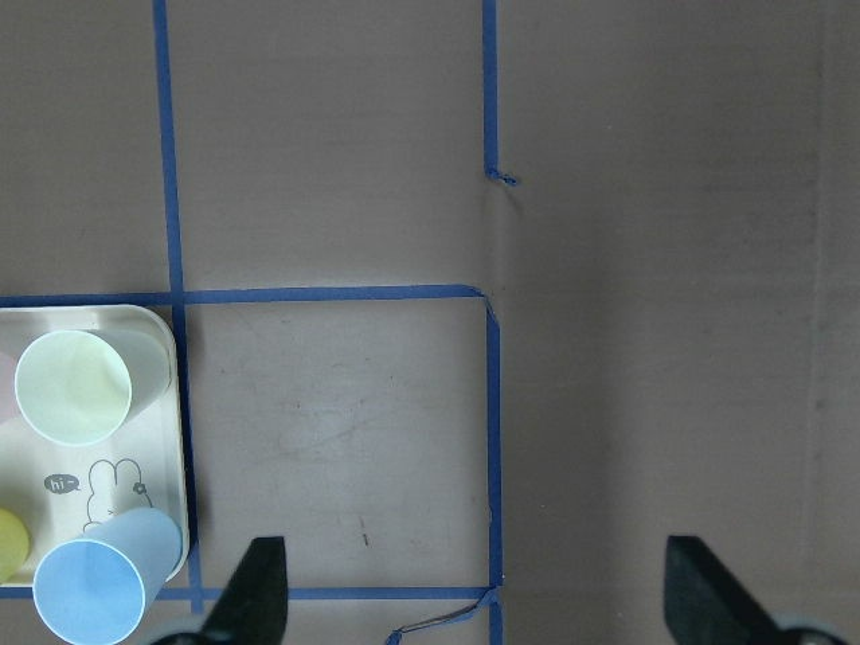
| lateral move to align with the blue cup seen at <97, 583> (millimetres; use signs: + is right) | -266 |
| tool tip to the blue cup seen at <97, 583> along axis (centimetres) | 28.5 |
